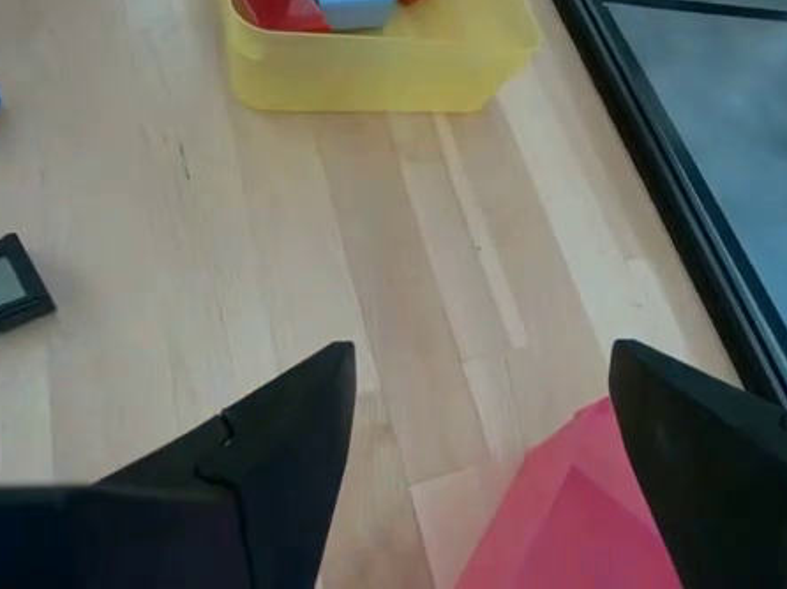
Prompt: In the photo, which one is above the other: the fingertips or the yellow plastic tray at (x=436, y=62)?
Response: the yellow plastic tray at (x=436, y=62)

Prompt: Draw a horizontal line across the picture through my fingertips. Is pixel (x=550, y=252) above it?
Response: yes

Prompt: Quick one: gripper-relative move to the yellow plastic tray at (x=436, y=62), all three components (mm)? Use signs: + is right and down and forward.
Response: [-11, -51, 260]

